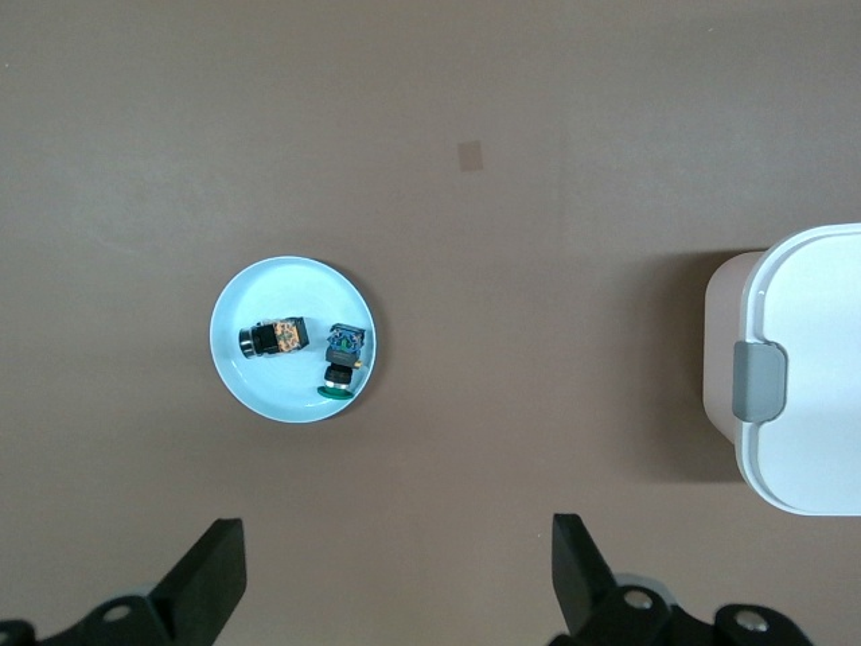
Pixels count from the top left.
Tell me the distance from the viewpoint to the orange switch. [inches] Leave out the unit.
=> 22.1
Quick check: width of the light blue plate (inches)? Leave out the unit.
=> 7.4
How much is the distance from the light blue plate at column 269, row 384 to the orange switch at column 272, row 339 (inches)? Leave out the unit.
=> 2.4
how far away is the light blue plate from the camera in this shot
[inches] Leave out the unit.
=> 23.4
